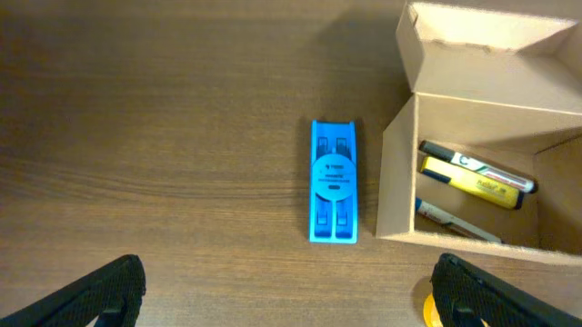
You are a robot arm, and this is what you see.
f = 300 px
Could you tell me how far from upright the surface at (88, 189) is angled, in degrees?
About 90°
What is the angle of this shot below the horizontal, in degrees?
About 73°
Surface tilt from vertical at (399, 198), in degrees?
About 1°
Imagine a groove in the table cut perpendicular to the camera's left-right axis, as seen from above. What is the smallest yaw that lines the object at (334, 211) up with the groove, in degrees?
About 4°
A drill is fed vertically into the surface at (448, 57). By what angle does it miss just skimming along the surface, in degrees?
About 63°
